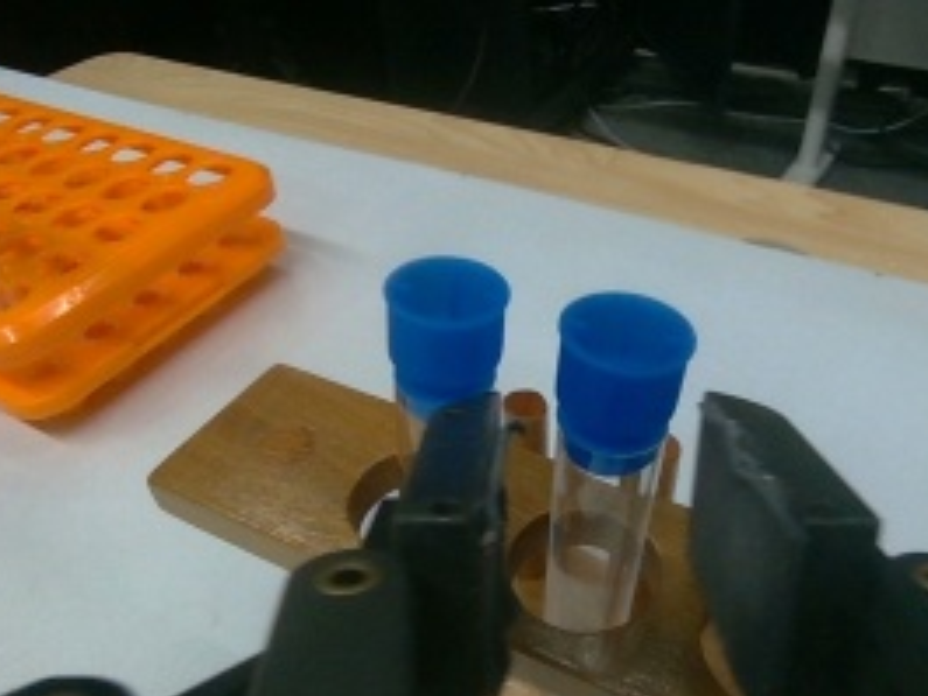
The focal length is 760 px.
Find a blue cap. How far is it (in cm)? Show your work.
Location: (625, 337)
Endpoints: (626, 295), (626, 473)
Size in the image = 473 - 295 = 178 px
True size ~ 2.0 cm
Distance from the camera = focal length * true size / size in the image = 760 * 2.0 / 178 = 8.5 cm
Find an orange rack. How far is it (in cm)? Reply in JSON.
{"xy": [113, 211], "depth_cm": 27.5}
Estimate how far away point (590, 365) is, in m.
0.09
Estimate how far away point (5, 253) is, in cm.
26.2
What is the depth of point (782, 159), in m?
1.68
